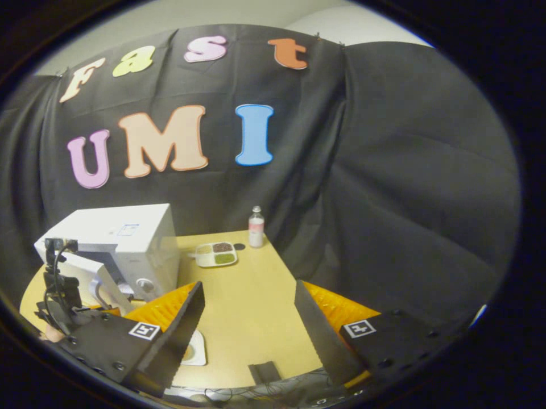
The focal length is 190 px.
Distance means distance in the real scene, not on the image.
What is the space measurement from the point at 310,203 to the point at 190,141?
0.693m

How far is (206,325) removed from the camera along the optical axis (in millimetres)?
360

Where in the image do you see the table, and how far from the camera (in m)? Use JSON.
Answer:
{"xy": [249, 306], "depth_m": 0.450}

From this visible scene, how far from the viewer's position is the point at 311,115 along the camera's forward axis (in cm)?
76.2

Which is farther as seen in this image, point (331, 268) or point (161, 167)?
point (331, 268)

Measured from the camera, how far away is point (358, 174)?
743 mm

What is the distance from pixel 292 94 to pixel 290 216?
71.7cm

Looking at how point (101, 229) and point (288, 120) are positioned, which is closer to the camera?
point (101, 229)

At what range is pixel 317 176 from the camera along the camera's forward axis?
2.999 feet

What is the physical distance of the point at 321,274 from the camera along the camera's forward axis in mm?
1019

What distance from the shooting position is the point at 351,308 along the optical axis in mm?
95

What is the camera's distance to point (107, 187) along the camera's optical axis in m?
0.557

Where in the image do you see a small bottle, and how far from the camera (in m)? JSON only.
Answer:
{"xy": [256, 226], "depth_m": 0.719}

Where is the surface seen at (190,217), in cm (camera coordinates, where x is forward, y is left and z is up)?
(76.2, 37.4, -6.5)

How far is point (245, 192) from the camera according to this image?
829 mm

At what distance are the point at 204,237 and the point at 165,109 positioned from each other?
68.7cm

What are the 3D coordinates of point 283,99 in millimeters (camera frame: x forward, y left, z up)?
(718, -66, 555)

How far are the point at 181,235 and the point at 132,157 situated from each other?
1.558 feet

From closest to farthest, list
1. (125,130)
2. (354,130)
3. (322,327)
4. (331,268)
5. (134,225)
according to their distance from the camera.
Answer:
(322,327) → (134,225) → (125,130) → (354,130) → (331,268)

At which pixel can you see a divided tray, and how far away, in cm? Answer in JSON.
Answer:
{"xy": [216, 254], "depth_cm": 67.5}

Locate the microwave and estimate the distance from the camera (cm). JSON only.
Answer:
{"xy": [129, 244], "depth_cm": 30.1}
